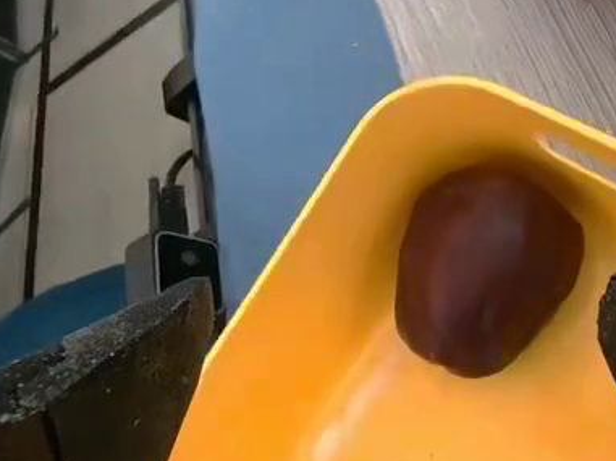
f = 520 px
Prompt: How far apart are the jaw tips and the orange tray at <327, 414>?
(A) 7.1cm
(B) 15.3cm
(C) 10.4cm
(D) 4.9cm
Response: (B) 15.3cm

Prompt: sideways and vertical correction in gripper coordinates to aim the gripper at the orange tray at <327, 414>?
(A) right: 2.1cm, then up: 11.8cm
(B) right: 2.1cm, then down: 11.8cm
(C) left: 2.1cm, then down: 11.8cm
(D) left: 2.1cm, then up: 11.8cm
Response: (C) left: 2.1cm, then down: 11.8cm

